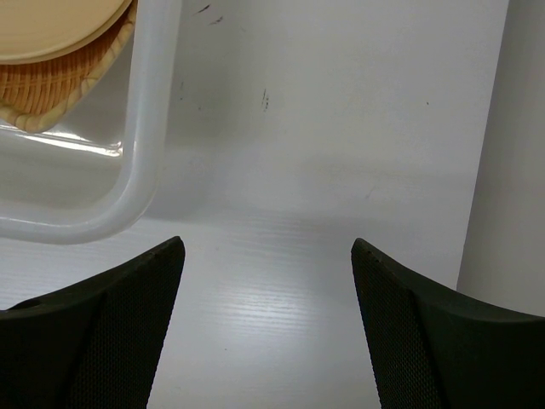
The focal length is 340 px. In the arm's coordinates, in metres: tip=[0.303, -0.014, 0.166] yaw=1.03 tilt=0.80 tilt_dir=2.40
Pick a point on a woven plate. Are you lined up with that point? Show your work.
Woven plate: at (51, 95)
Spot straight below the gripper: (240, 208)
Error right in the image ~ -0.124 m
Error up in the image ~ 0.081 m
Image right, in the arm's axes = (cos(yaw), sin(yaw)) = (cos(1.03), sin(1.03)) = (0.515, 0.857)
Image up, in the arm's axes = (-sin(yaw), cos(yaw)) = (-0.857, 0.515)
Move = error right * image right + error up * image up = -0.124 * (0.515, 0.857) + 0.081 * (-0.857, 0.515) = (-0.133, -0.065) m
New position = tip + move = (0.303, -0.014) + (-0.133, -0.065) = (0.170, -0.079) m
Distance to move = sqrt((-0.133)**2 + (-0.065)**2) = 0.148 m
Lined up (within 0.02 m)? 0.148 >= 0.02, so no
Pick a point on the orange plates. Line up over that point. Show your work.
Orange plates: at (51, 25)
Spot straight below the gripper: (240, 208)
Error right in the image ~ -0.122 m
Error up in the image ~ 0.123 m
Image right, in the arm's axes = (cos(yaw), sin(yaw)) = (cos(1.03), sin(1.03)) = (0.515, 0.857)
Image up, in the arm's axes = (-sin(yaw), cos(yaw)) = (-0.857, 0.515)
Move = error right * image right + error up * image up = -0.122 * (0.515, 0.857) + 0.123 * (-0.857, 0.515) = (-0.168, -0.041) m
New position = tip + move = (0.303, -0.014) + (-0.168, -0.041) = (0.135, -0.055) m
Distance to move = sqrt((-0.168)**2 + (-0.041)**2) = 0.173 m
Already lined up (within 0.02 m)? 0.173 >= 0.02, so no
